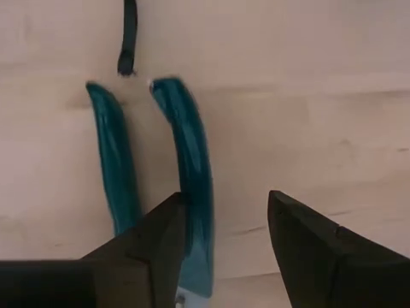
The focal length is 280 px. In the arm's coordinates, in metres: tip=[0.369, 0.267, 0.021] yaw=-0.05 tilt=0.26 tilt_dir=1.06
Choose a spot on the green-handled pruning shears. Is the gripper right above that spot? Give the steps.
Green-handled pruning shears: at (187, 163)
Going straight down, the gripper lands at: (217, 185)
Offset right in the picture ≈ -0.017 m
Offset up in the picture ≈ 0.015 m
Picture right, in the arm's axes = (cos(yaw), sin(yaw)) = (cos(-0.05), sin(-0.05)) = (0.999, -0.050)
Picture up, in the arm's axes = (-sin(yaw), cos(yaw)) = (0.050, 0.999)
Move = offset right * picture right + offset up * picture up = -0.017 * (0.999, -0.050) + 0.015 * (0.050, 0.999) = (-0.016, 0.016) m
Target = tip + move = (0.369, 0.267) + (-0.016, 0.016) = (0.353, 0.283) m
Length of the move = sqrt((-0.016)^2 + 0.016^2) = 0.023 m
Lined up (within 0.02 m)? 0.023 >= 0.02, so no
